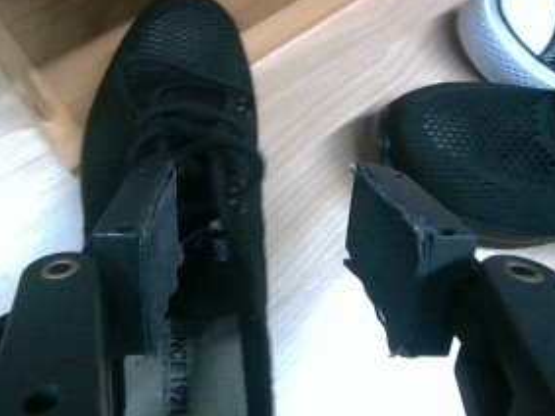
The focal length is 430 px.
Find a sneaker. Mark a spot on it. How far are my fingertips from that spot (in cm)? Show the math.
Where the fingertips would meet: pixel (262, 211), depth ≈ 11.4 cm
Sneaker: pixel (520, 154), depth ≈ 21.8 cm
Ahead = object depth − fingertip depth = 21.8 − 11.4 = 10.4 cm
Right of the fingertips ≈ 14.3 cm
Down from the fingertips ≈ -2.2 cm
Distance = √(ahead² + right² + down²) = √(10.4² + 14.3² + (-2.2)²) = 17.8 cm
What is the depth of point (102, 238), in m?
0.075
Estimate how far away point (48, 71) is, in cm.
28.1
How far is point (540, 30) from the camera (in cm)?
27.4
